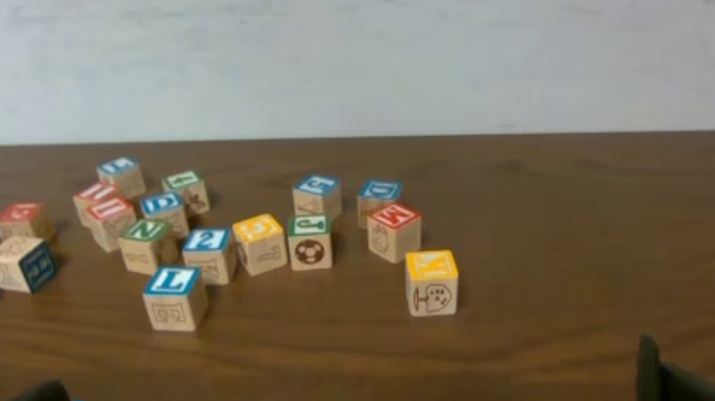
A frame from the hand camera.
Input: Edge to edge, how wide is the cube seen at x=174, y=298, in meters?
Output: 0.037
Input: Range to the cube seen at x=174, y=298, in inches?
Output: 13.6
